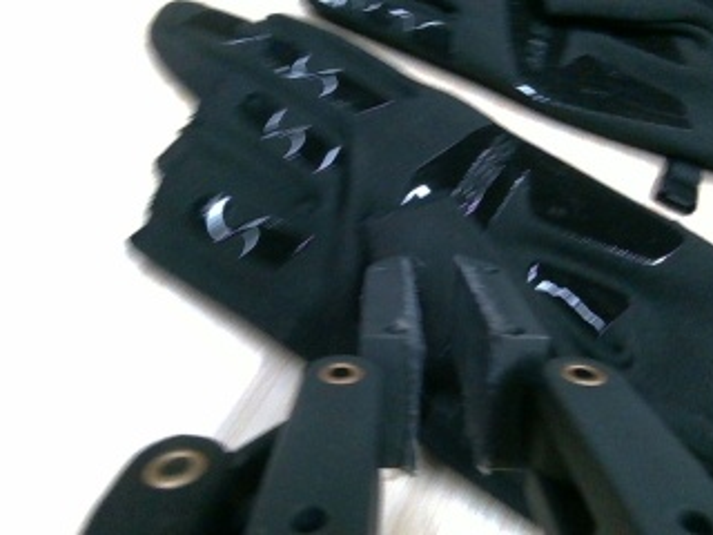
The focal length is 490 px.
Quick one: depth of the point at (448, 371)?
I'd say 10.4 centimeters.
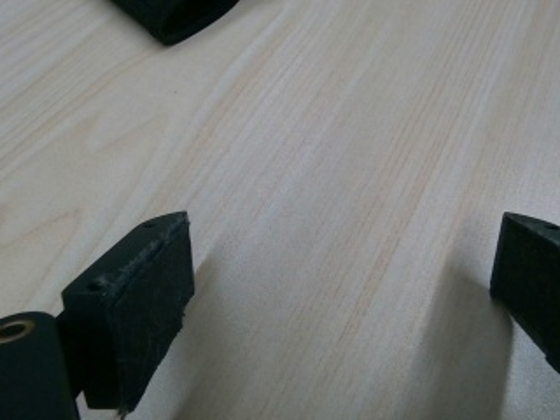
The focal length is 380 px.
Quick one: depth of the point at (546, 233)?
I'd say 7.1 centimeters.
